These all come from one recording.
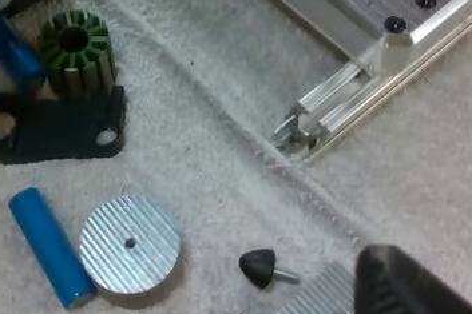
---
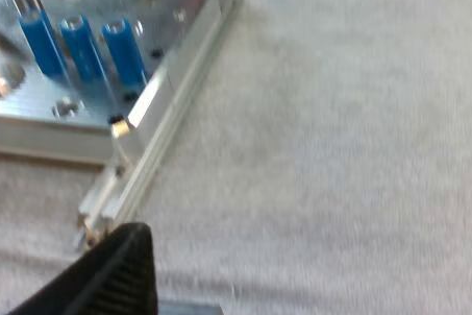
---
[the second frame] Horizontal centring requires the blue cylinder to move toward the right.
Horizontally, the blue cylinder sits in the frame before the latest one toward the left.
